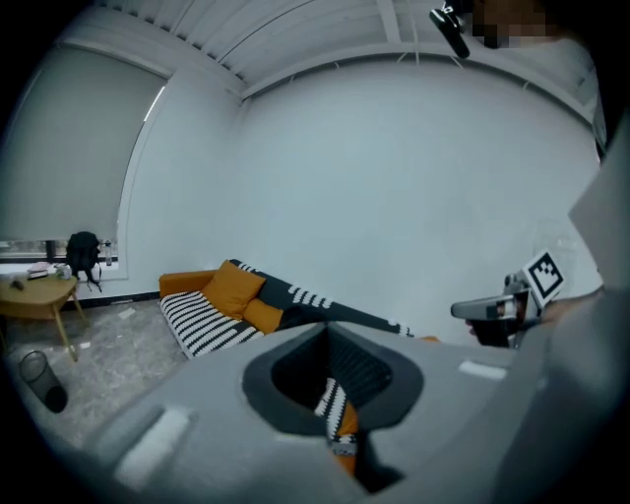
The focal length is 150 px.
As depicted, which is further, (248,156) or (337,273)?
(248,156)

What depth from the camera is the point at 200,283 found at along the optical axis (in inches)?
43.20

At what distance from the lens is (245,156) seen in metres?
1.39

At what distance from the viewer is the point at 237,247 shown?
134.5cm

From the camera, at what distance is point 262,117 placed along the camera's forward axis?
4.441 feet

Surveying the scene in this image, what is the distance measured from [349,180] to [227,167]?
1535 mm

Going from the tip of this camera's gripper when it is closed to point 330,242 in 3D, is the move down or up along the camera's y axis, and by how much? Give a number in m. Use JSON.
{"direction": "up", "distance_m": 0.110}

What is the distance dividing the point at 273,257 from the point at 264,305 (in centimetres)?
38.2

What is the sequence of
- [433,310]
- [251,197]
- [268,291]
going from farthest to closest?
[251,197], [268,291], [433,310]

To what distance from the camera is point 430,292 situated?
0.73m

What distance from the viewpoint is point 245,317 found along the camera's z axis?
96.0 cm

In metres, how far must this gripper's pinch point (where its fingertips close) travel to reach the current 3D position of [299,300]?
0.95

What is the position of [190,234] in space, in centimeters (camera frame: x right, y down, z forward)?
(-158.1, -20.1, 149.1)

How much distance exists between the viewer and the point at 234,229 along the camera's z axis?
137.5cm

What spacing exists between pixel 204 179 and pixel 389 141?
6.662 ft

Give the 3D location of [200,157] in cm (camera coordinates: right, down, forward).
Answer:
(-146.0, -116.0, 135.8)

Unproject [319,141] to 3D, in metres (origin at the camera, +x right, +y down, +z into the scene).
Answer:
(0.003, -0.894, 1.048)

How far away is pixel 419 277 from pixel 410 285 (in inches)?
2.88

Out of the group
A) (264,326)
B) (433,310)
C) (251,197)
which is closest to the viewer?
(433,310)

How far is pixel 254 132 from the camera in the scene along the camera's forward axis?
4.521ft

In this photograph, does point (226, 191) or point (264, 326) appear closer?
point (264, 326)

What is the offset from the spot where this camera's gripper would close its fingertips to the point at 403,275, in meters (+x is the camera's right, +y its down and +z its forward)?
(0.486, 0.089, 0.692)

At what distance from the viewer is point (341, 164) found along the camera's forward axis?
3.190ft

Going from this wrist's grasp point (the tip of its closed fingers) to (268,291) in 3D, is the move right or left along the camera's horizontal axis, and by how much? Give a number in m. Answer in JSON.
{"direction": "left", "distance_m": 0.396}

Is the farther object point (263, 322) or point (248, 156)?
point (248, 156)

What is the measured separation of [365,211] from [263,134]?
141.7 centimetres

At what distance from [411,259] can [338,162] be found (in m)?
0.82
